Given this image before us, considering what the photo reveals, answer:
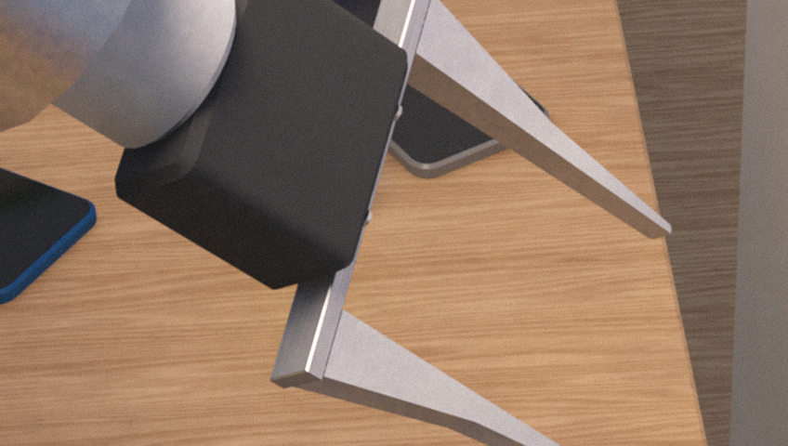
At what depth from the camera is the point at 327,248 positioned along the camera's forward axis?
73.7cm

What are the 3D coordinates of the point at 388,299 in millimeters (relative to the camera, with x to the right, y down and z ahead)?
(-2, 32, 1156)

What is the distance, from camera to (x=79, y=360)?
44.68 inches

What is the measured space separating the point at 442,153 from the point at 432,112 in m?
0.031

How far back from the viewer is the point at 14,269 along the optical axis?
117.1 cm

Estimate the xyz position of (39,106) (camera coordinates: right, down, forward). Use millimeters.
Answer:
(-89, -29, 690)

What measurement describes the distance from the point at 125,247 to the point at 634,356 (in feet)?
0.754

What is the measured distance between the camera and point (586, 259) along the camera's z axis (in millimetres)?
1171

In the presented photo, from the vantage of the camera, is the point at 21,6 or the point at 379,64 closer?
the point at 21,6

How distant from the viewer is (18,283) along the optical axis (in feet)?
3.823

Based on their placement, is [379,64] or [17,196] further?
[17,196]

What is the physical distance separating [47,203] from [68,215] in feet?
0.044

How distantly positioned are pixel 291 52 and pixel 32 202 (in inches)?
19.14

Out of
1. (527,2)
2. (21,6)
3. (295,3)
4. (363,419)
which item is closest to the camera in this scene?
(21,6)

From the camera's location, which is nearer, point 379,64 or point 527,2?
point 379,64

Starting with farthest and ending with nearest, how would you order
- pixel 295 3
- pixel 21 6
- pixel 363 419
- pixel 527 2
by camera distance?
pixel 527 2 > pixel 363 419 > pixel 295 3 > pixel 21 6

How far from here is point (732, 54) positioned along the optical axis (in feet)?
9.290

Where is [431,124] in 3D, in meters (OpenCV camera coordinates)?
(0.017, -0.045, 1.238)

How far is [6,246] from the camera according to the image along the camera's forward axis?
3.882ft

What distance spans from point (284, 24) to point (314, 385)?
9.8 centimetres

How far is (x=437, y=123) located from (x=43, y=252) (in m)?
0.189

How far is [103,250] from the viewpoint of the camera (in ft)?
3.909

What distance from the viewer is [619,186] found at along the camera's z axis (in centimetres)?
83.2
